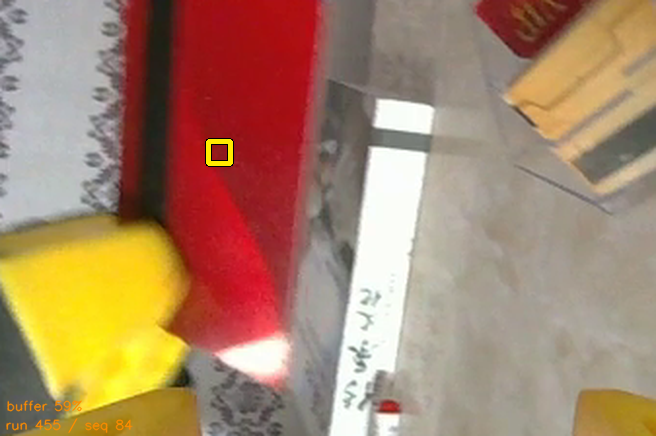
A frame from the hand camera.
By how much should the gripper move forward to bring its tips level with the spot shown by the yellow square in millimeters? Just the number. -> 75
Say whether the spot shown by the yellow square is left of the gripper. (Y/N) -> Y
